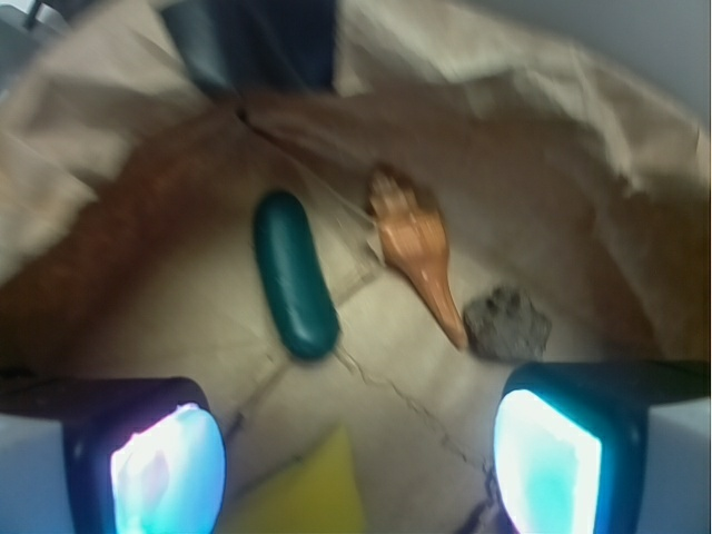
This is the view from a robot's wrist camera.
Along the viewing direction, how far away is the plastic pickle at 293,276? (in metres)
0.146m

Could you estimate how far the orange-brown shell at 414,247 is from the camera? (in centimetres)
15.5cm

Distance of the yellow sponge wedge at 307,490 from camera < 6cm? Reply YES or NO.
NO

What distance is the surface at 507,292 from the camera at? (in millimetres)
155mm

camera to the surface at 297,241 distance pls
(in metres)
0.151m

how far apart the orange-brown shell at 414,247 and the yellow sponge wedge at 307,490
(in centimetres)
10.3cm

